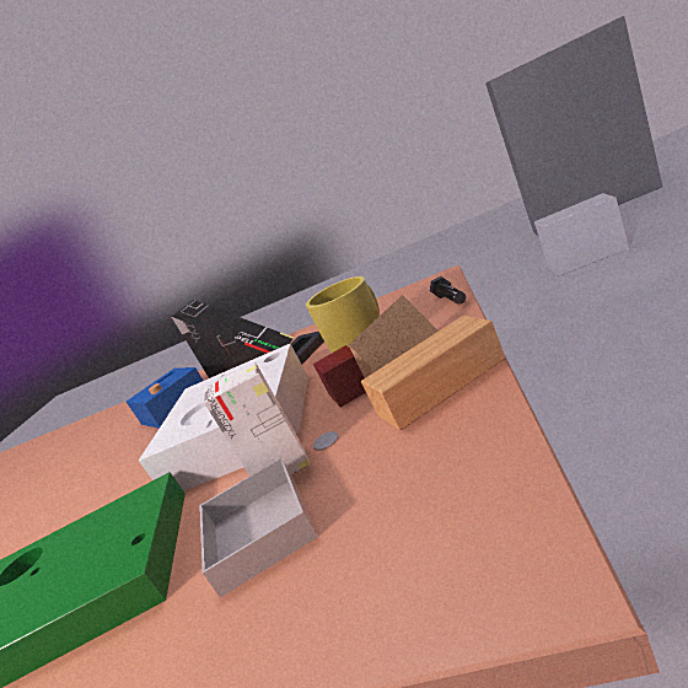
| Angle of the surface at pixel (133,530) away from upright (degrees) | 89 degrees |
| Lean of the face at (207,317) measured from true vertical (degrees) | 49 degrees |
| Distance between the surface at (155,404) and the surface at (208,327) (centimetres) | 14.1 centimetres |
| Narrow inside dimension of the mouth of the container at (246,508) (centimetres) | 7.4 centimetres |
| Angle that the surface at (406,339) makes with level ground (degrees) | 62 degrees |
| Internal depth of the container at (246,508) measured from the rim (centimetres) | 2.2 centimetres |
